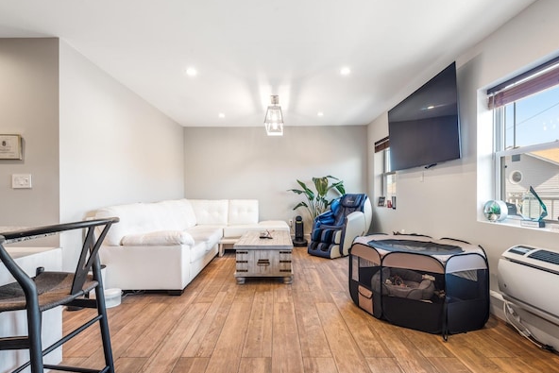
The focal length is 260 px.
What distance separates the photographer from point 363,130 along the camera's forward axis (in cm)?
542

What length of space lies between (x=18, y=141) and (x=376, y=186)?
5.03 metres

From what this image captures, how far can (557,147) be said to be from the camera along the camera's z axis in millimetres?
1904

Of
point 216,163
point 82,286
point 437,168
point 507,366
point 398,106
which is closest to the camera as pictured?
point 82,286

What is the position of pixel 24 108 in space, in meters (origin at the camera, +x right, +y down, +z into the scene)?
(-2.24, -0.69, 2.20)

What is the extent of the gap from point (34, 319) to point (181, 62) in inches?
98.4

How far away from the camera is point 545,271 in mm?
1607

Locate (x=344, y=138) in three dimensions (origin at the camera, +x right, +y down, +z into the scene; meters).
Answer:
(1.33, -0.99, 5.42)

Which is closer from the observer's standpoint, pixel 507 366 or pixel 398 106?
pixel 507 366

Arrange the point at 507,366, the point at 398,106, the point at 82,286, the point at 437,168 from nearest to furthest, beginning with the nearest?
the point at 82,286 < the point at 507,366 < the point at 437,168 < the point at 398,106

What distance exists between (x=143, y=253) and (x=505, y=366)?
2949 millimetres

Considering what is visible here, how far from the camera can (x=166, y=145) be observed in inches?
177

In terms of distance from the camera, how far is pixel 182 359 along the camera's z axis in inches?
64.1

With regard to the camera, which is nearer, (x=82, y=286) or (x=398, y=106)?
(x=82, y=286)

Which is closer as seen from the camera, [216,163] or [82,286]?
[82,286]

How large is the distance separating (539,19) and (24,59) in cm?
405

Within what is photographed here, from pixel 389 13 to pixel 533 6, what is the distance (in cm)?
97

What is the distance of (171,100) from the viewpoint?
3.76m

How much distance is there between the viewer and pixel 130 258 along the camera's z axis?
2592 mm

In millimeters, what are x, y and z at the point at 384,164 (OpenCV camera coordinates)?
(1979, -407, 4957)

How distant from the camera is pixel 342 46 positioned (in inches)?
95.3

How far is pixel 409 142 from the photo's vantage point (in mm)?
3241

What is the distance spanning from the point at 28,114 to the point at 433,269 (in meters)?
3.55
